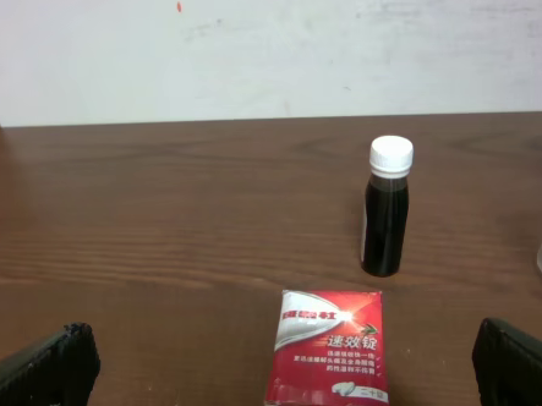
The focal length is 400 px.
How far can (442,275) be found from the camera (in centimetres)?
32.5

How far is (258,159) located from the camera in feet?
1.65

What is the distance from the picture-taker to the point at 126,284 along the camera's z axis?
34.3 cm

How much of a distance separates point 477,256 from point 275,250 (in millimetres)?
176

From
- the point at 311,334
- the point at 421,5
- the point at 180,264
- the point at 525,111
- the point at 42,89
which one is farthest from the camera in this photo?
the point at 42,89

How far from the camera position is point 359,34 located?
0.52 meters

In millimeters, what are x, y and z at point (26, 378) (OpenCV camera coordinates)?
(-44, 31, 71)

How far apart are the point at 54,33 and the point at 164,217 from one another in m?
0.35

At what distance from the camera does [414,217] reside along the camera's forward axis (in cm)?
39.0

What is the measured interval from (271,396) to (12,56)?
0.62m

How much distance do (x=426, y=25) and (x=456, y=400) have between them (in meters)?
0.45

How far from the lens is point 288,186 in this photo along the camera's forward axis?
0.45m

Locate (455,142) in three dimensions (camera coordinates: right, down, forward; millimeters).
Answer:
(236, -78, 504)

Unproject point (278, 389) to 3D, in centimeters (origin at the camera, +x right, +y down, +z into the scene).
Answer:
(0.4, 9.2, 19.6)

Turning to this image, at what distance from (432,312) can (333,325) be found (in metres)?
0.12

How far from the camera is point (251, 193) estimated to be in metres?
0.44

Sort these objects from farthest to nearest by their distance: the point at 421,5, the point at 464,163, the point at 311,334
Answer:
the point at 421,5
the point at 464,163
the point at 311,334

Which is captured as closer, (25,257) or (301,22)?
(25,257)

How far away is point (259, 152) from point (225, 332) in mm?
275

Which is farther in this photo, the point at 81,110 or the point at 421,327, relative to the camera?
the point at 81,110

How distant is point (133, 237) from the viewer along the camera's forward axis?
1.293 feet

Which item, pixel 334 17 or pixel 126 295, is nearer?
pixel 126 295

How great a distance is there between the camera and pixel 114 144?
56.9 centimetres
